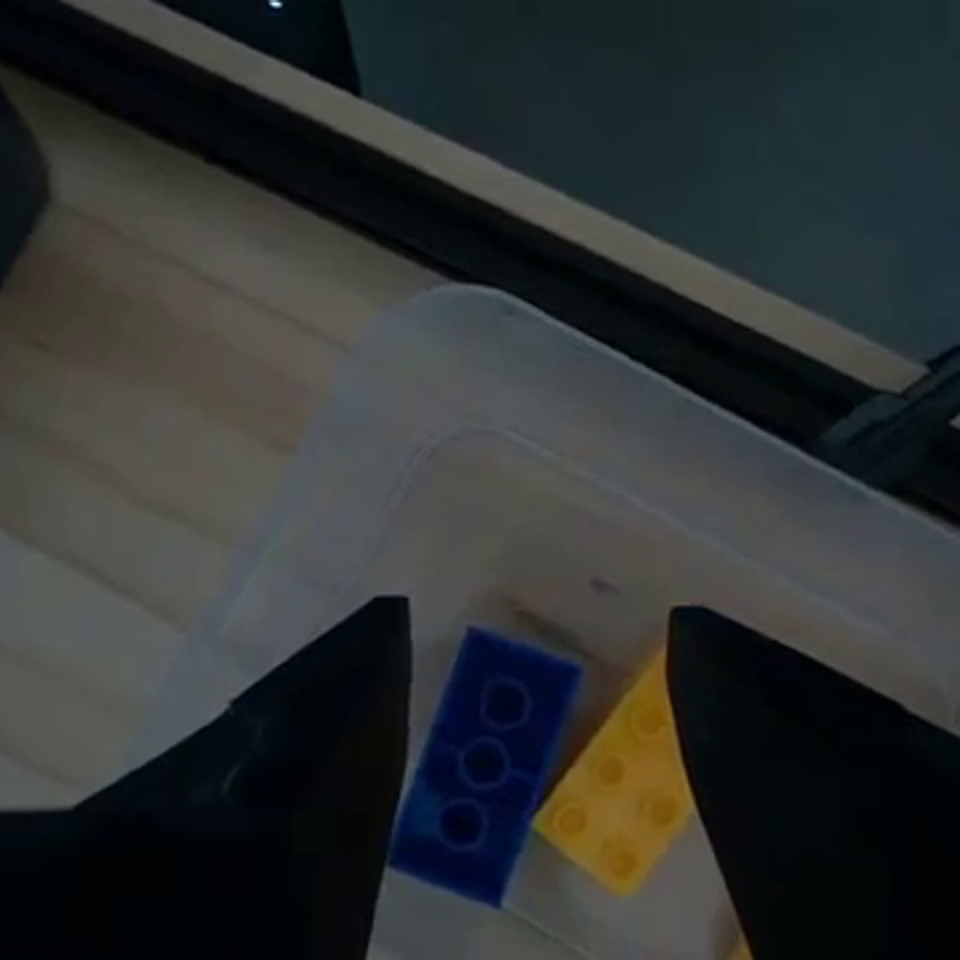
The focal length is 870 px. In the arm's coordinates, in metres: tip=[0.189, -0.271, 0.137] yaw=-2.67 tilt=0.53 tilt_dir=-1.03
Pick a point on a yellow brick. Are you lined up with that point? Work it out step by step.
Yellow brick: at (614, 812)
Spot straight below the gripper: (524, 633)
Offset right in the picture ≈ 0.023 m
Offset up in the picture ≈ -0.045 m
Picture right, in the arm's axes = (cos(yaw), sin(yaw)) = (cos(-2.67), sin(-2.67)) = (-0.891, -0.454)
Picture up, in the arm's axes = (-sin(yaw), cos(yaw)) = (0.454, -0.891)
Move = offset right · picture right + offset up · picture up = 0.023 · (-0.891, -0.454) + (-0.045) · (0.454, -0.891) = (-0.041, 0.030) m
Target = tip + move = (0.189, -0.271) + (-0.041, 0.030) = (0.148, -0.241) m
Length of the move = √((-0.041)² + 0.030²) = 0.051 m
Lined up (within 0.02 m)? 0.051 ≥ 0.02, so no
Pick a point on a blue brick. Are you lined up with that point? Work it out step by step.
Blue brick: at (508, 694)
Spot straight below the gripper: (524, 633)
Offset right in the picture ≈ -0.005 m
Offset up in the picture ≈ -0.016 m
Picture right, in the arm's axes = (cos(yaw), sin(yaw)) = (cos(-2.67), sin(-2.67)) = (-0.891, -0.454)
Picture up, in the arm's axes = (-sin(yaw), cos(yaw)) = (0.454, -0.891)
Move = offset right · picture right + offset up · picture up = -0.005 · (-0.891, -0.454) + (-0.016) · (0.454, -0.891) = (-0.003, 0.017) m
Target = tip + move = (0.189, -0.271) + (-0.003, 0.017) = (0.186, -0.254) m
Length of the move = √((-0.003)² + 0.017²) = 0.017 m
Lined up (within 0.02 m)? 0.017 < 0.02, so yes
